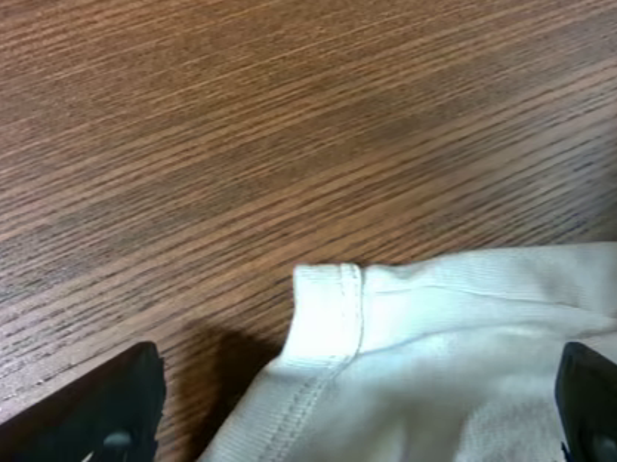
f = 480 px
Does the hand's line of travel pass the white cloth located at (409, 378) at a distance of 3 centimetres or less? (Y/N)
Y.
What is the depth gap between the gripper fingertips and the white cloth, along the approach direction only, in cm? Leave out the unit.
1.2
